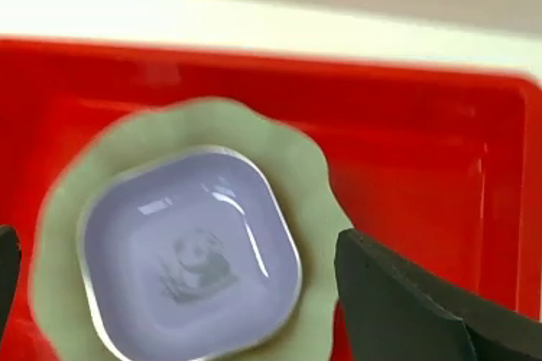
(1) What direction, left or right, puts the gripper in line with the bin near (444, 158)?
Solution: Right
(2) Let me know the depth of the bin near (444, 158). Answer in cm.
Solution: 42.7cm
